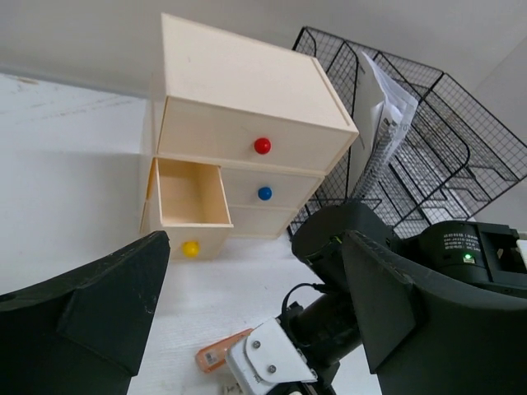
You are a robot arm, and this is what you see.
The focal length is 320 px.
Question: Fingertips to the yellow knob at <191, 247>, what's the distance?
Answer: Distance is 20.5 cm.

